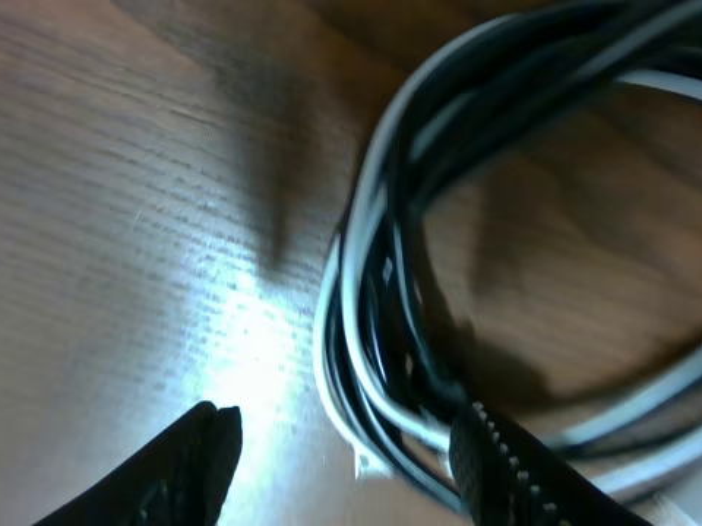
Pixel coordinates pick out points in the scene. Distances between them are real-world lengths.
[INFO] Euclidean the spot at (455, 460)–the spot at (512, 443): 2.9 cm
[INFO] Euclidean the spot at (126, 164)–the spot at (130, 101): 1.4 cm
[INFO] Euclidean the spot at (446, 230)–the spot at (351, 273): 2.8 cm
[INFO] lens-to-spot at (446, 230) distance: 11.1 cm
